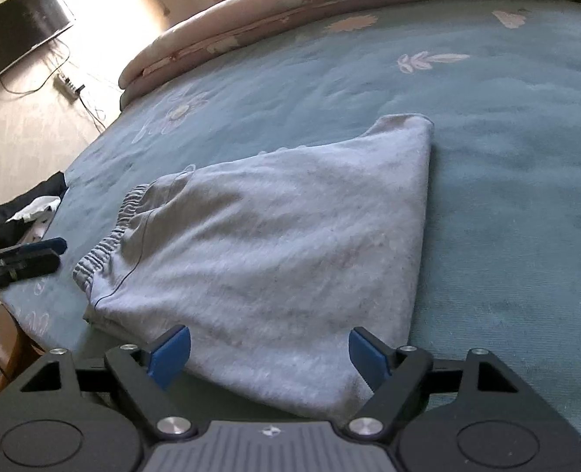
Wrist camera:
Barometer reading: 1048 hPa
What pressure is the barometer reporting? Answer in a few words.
1048 hPa
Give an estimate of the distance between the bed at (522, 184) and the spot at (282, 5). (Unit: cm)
91.0 cm
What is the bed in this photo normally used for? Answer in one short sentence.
It is normally used for sleeping or resting on.
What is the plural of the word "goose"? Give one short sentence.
The plural of "goose" is "geese".
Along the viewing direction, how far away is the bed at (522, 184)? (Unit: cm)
20.9 cm
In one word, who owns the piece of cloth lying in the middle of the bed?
Unknown
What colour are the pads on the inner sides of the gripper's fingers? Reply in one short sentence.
The pads are blue.
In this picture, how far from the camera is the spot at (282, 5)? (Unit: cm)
80.8 cm
